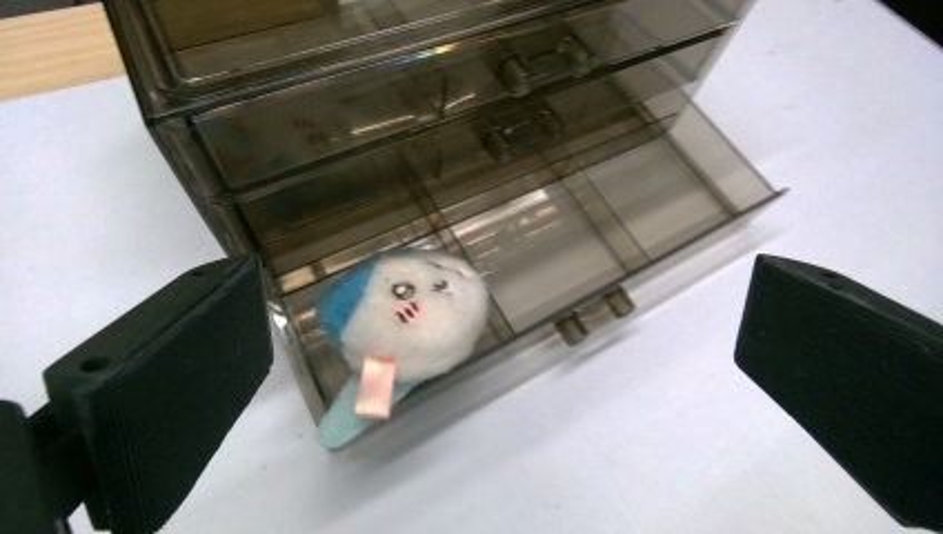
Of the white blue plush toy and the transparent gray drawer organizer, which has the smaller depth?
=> The white blue plush toy.
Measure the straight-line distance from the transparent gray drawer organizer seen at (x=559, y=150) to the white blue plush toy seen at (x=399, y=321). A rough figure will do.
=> That's roughly 14 centimetres.
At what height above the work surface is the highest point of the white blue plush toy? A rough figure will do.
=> Its top is 4 centimetres up.
